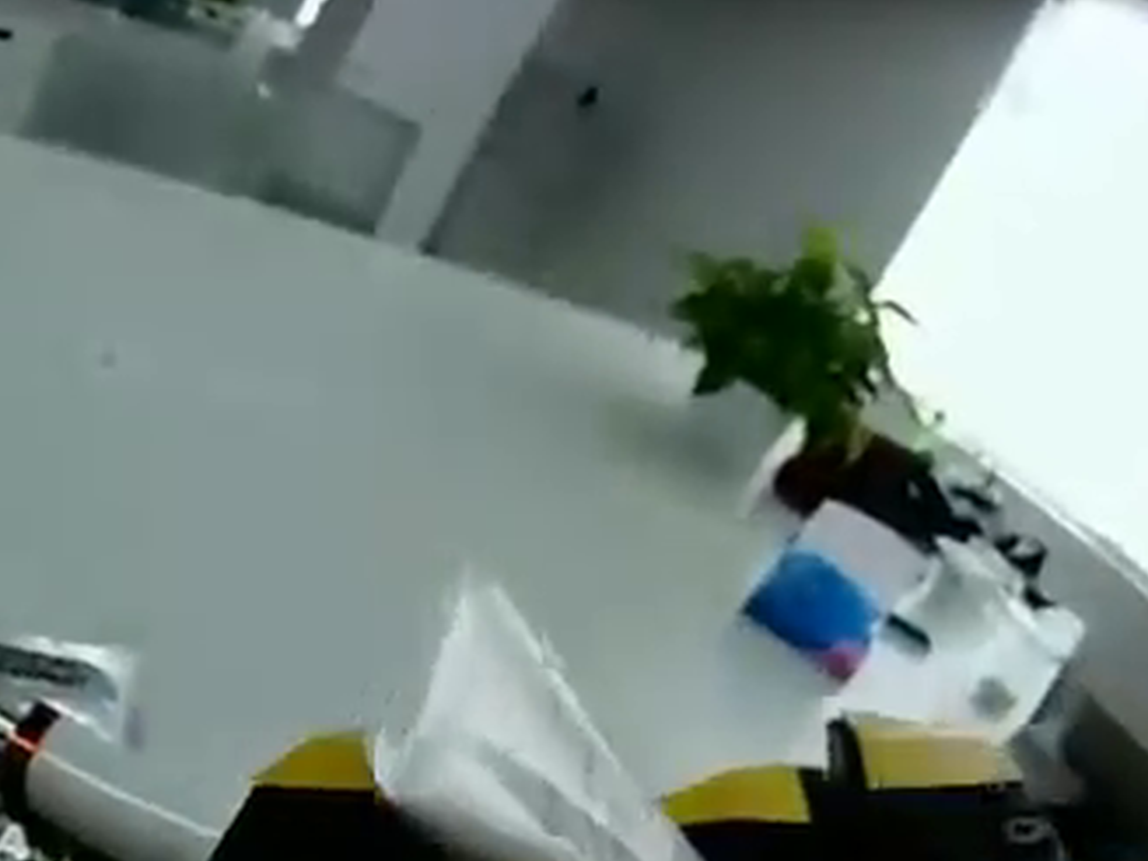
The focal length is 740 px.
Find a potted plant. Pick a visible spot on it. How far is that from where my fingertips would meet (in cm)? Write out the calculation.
Where the fingertips would meet: at (602, 696), depth ≈ 12.4 cm
Potted plant: at (789, 334), depth ≈ 100.8 cm
Forward = object depth − fingertip depth = 100.8 − 12.4 = 88.4 cm
Right of the fingertips ≈ 24.1 cm
Down from the fingertips ≈ -15.5 cm
Distance = √(forward² + right² + down²) = √(88.4² + 24.1² + (-15.5)²) = 92.9 cm
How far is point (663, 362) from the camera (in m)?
1.490
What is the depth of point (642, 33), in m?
3.084
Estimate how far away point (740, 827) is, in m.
0.135
